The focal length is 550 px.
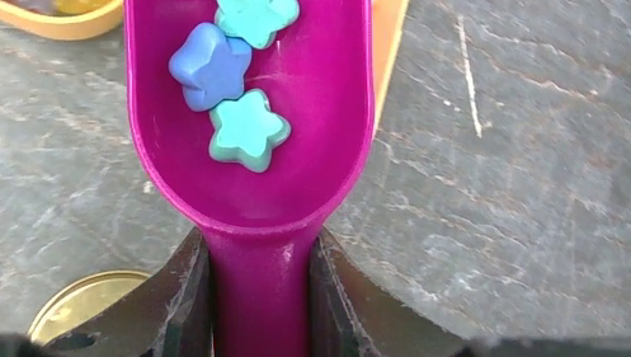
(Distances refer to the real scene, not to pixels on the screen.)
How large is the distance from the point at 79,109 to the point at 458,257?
0.709ft

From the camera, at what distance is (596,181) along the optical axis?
350mm

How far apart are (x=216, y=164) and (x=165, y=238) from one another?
5.16 inches

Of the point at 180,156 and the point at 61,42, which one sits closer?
the point at 180,156

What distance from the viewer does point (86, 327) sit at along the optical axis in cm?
7.9

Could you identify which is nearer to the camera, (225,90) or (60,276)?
(225,90)

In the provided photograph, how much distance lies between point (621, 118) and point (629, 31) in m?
0.056

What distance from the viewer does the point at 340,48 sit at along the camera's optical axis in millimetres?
143

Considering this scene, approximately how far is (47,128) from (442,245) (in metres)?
0.214

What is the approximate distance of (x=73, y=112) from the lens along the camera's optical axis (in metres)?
0.246

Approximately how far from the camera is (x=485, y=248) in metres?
0.323

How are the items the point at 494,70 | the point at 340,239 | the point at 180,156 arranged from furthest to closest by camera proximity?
the point at 494,70
the point at 340,239
the point at 180,156

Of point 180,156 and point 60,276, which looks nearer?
point 180,156

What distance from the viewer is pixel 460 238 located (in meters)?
0.317

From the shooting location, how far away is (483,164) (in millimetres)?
322

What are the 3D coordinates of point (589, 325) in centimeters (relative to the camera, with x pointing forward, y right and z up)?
(34.9, 16.6, -9.0)

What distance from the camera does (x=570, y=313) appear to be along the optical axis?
0.343 m

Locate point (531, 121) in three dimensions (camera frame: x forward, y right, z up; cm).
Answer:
(33.3, 12.6, 3.4)

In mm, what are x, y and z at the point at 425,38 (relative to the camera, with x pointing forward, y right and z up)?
(309, 60, 77)

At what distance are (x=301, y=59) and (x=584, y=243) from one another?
0.268 meters

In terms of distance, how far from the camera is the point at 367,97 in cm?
13.4

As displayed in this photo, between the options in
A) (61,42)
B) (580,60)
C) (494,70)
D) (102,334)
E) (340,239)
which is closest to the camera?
(102,334)
